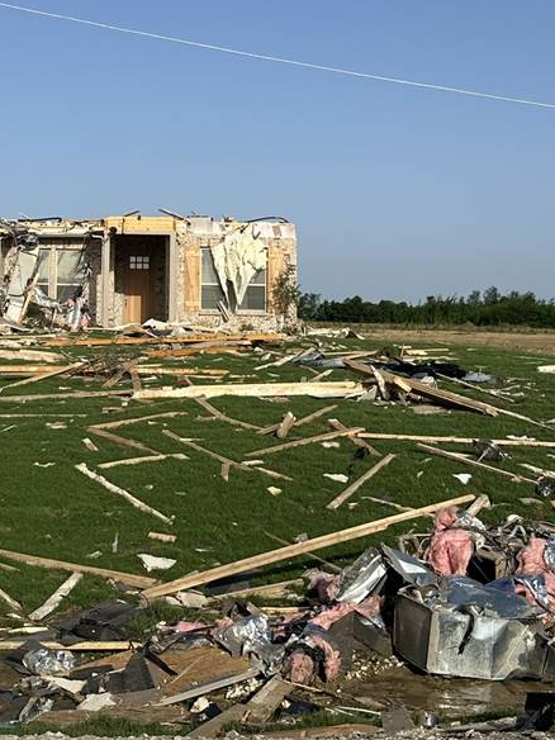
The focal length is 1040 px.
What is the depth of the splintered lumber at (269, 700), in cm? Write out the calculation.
Edges: (286, 680), (245, 724)
Physical size ≈ 36.5 cm
Apparent size = √((286 - 245)² + (724 - 680)²) = 60 px
Depth = focal length · physical size / apparent size = 1040 · 36.5 / 60 = 632.7 cm
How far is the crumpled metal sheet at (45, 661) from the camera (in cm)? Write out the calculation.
Edges: (21, 658), (76, 666)
Physical size ≈ 37.3 cm
Apparent size = √((76 - 21)² + (666 - 658)²) = 56 px
Depth = focal length · physical size / apparent size = 1040 · 37.3 / 56 = 692.7 cm
